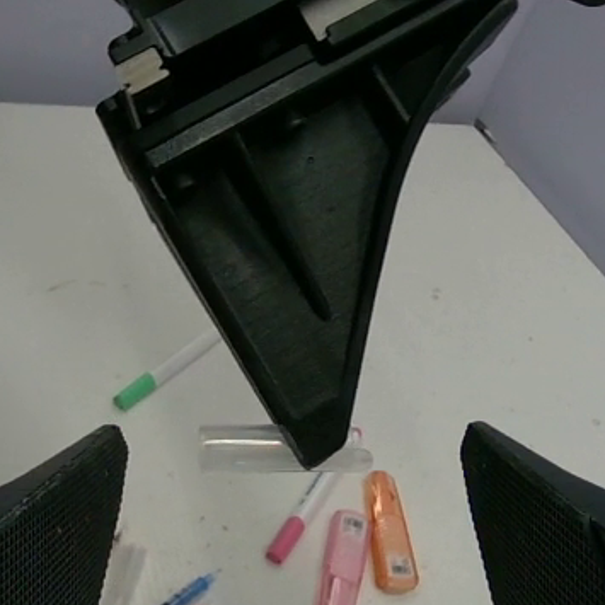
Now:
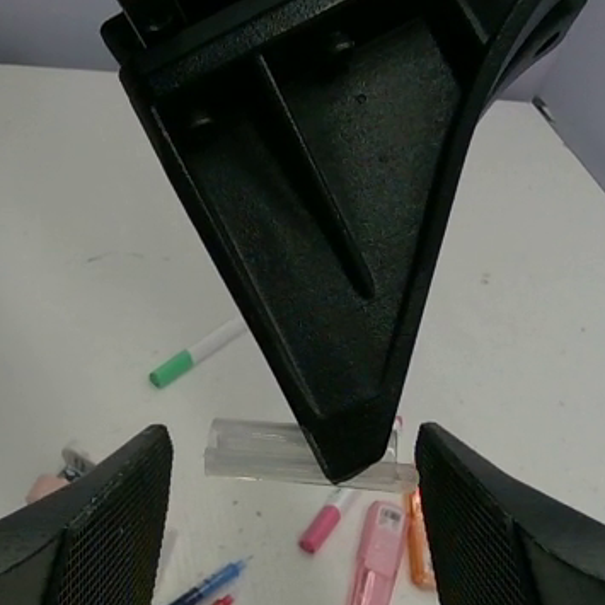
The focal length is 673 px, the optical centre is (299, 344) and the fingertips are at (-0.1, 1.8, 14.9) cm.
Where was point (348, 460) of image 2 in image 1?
[319, 451]
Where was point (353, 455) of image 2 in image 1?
[322, 447]
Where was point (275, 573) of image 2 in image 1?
[243, 585]
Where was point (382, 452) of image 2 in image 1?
[343, 442]
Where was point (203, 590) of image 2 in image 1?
[174, 604]
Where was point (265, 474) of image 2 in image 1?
[249, 468]
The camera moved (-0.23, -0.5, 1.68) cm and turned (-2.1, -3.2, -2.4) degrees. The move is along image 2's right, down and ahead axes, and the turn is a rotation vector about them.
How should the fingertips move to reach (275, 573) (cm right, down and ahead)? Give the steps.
In image 1: (243, 585)
Lens distortion: small
With the camera's turn undone = (243, 585) rotated by (2.1, 3.2, 2.4) degrees = (272, 555)
Parallax in y = 555 - 573 = -18 px
Pixels from centre = 555 - 344 = 211 px
Depth = (focal length * move down - pixels from centre * move ahead) / parallax = (673 * (-0.5) - 211 * 1.68) / (-18) = (-336.5 - 354.48) / (-18) = -690.98 / (-18) = 38.4 cm
Right of the camera = (x - centre x) * depth / focal length = (275 - 299) * 38.4 / 673 = -1.4 cm
Down from the camera = (y - centre y) * depth / focal length = (573 - 344) * 38.4 / 673 = 13.1 cm
Offset = (right, down, depth) - fingertips = (-1.4, 13.1, 38.4) - (-0.1, 1.8, 14.9) = (-1.3, 11.3, 23.5) cm
Between the fingers? no
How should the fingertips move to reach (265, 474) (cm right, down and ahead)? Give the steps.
In image 1: (249, 468)
Lens distortion: small
With the camera's turn undone = (249, 468) rotated by (2.1, 3.2, 2.4) degrees = (282, 441)
Parallax in y = 441 - 474 = -33 px
Pixels from centre = 441 - 344 = 97 px
Depth = (focal length * move down - pixels from centre * move ahead) / parallax = (673 * (-0.5) - 97 * 1.68) / (-33) = (-336.5 - 162.96) / (-33) = -499.46 / (-33) = 15.1 cm
Right of the camera = (x - centre x) * depth / focal length = (265 - 299) * 15.1 / 673 = -0.8 cm
Down from the camera = (y - centre y) * depth / focal length = (474 - 344) * 15.1 / 673 = 2.9 cm
Offset = (right, down, depth) - fingertips = (-0.8, 2.9, 15.1) - (-0.1, 1.8, 14.9) = (-0.7, 1.1, 0.2) cm
Between the fingers? yes
